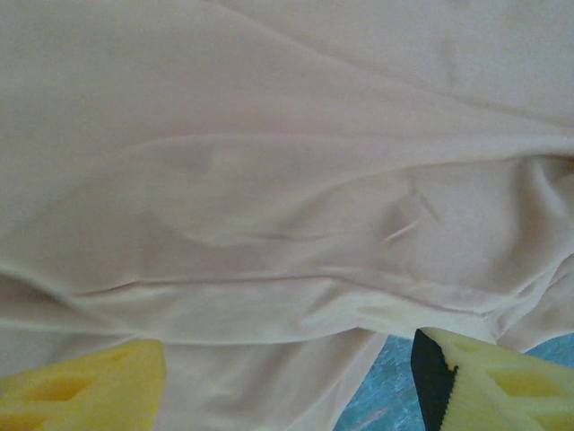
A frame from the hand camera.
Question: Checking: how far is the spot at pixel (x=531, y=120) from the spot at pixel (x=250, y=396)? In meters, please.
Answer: 0.230

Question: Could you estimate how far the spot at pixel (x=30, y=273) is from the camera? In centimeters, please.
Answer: 12.0

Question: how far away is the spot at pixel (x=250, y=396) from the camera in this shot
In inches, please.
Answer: 6.5

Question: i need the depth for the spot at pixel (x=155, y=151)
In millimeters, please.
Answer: 132

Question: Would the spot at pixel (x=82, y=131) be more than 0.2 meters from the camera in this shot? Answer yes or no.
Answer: No.

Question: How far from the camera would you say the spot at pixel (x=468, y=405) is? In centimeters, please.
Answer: 6.6

